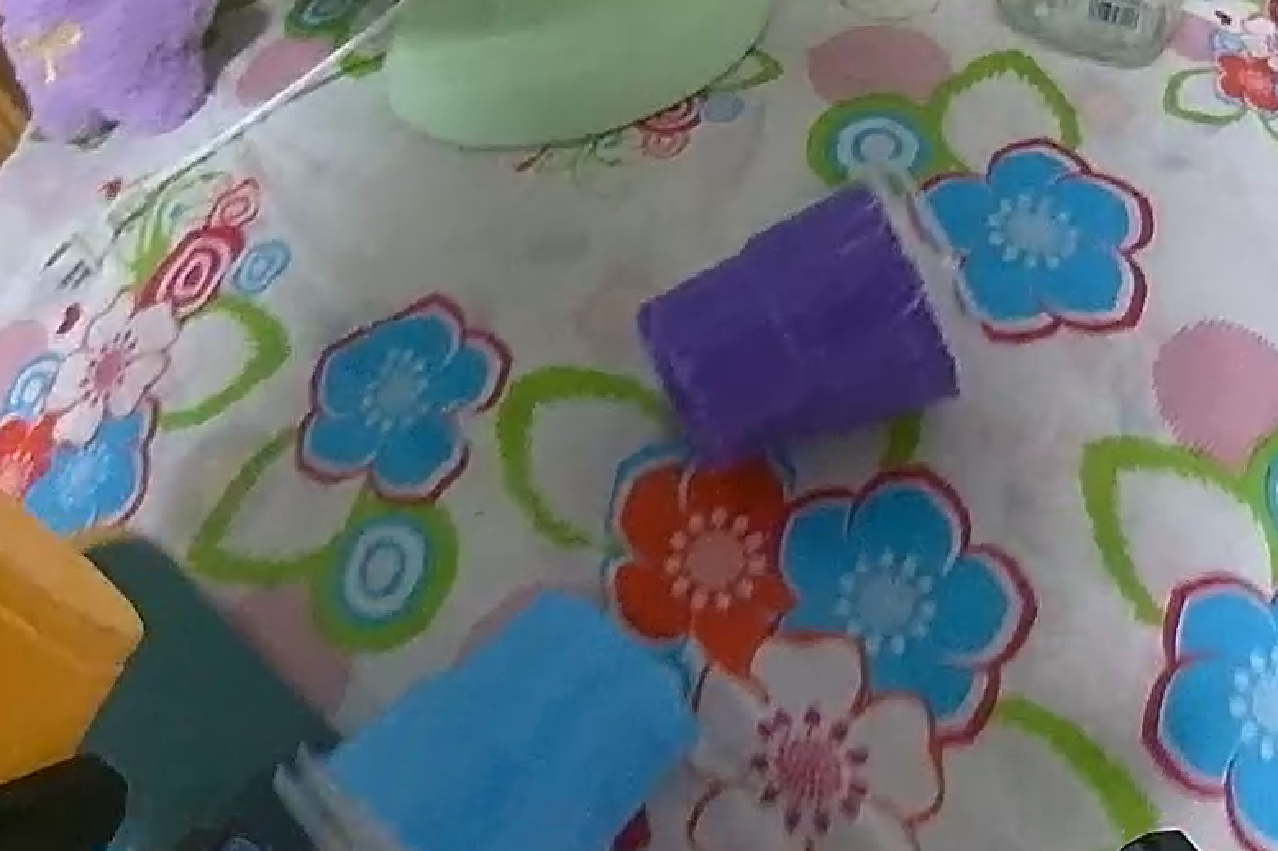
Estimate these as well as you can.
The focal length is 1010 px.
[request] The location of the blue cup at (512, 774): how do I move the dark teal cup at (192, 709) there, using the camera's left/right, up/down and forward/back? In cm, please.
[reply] Right by 9.0 centimetres, down by 0.7 centimetres and back by 2.8 centimetres.
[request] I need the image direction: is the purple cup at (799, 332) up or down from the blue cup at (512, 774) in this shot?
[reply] Up.
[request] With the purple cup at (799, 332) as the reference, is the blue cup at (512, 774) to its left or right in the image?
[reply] Left.
